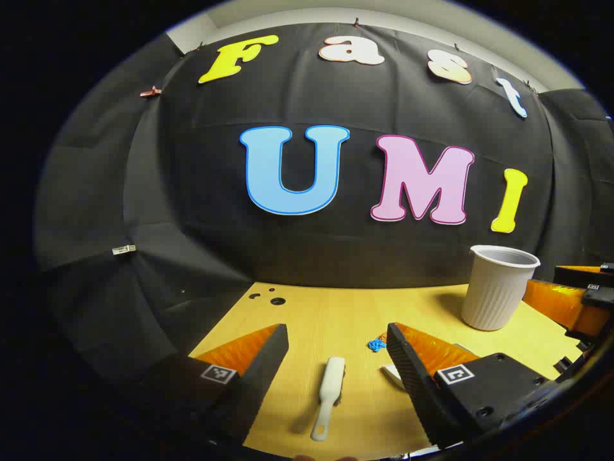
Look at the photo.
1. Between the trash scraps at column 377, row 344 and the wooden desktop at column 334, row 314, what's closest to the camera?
The trash scraps
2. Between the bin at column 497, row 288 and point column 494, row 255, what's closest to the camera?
The bin at column 497, row 288
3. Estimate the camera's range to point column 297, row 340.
About 46.0 centimetres
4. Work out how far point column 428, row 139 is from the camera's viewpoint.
About 50.7 centimetres
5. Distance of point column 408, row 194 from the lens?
About 56.6 centimetres
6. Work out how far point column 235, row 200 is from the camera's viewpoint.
About 65.9 centimetres
